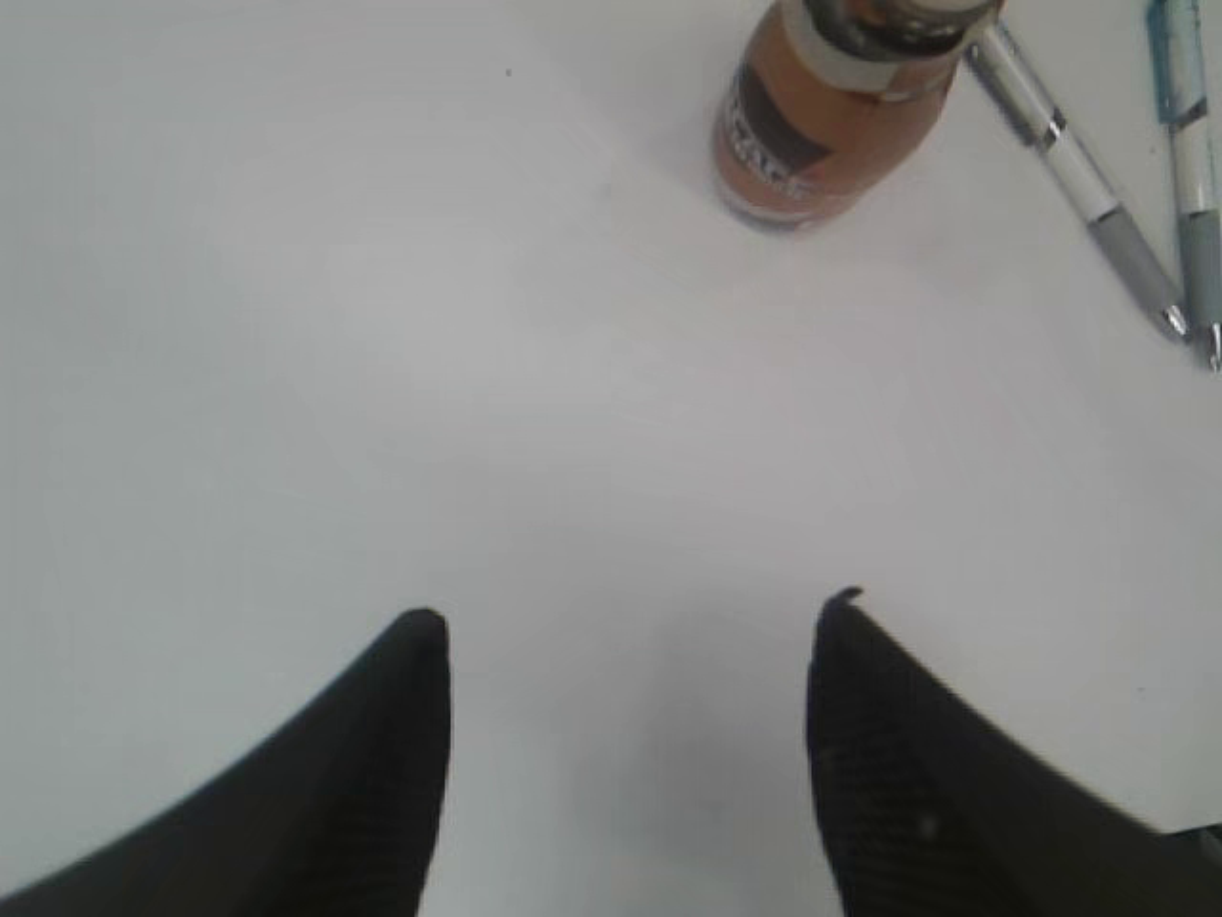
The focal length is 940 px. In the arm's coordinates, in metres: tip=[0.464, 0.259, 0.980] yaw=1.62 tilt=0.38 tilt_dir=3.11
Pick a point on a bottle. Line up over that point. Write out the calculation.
Bottle: at (842, 81)
Where the gripper would land: (602, 518)
Error right in the picture ≈ 0.056 m
Error up in the picture ≈ 0.116 m
Picture right, in the arm's axes = (cos(yaw), sin(yaw)) = (cos(1.62), sin(1.62)) = (-0.049, 0.999)
Picture up, in the arm's axes = (-sin(yaw), cos(yaw)) = (-0.999, -0.049)
Move = error right · picture right + error up · picture up = 0.056 · (-0.049, 0.999) + 0.116 · (-0.999, -0.049) = (-0.119, 0.050) m
New position = tip + move = (0.464, 0.259) + (-0.119, 0.050) = (0.345, 0.309) m
Distance to move = √((-0.119)² + 0.050²) = 0.129 m
Lined up already (within 0.02 m)? 0.129 ≥ 0.02, so no
